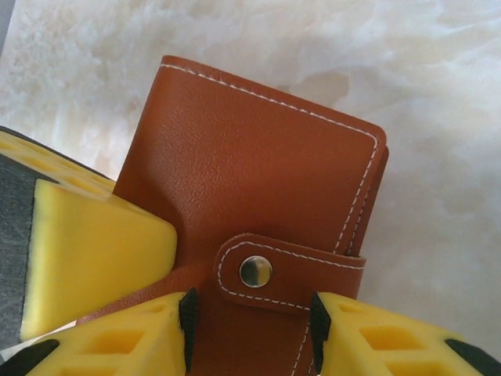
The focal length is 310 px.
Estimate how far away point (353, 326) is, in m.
0.07
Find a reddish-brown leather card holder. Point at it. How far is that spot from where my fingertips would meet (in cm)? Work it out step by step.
Where the fingertips would meet: at (252, 307), depth: about 9.3 cm
Reddish-brown leather card holder: at (256, 170), depth: about 9.2 cm
Forward = object depth - fingertip depth = 9.2 - 9.3 = -0.1 cm
Right of the fingertips: about 0.1 cm
Down from the fingertips: about -4.2 cm
Distance = sqrt(forward^2 + right^2 + down^2) = sqrt((-0.1)^2 + 0.1^2 + (-4.2)^2) = 4.2 cm
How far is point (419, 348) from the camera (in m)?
0.06
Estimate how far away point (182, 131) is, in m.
0.09
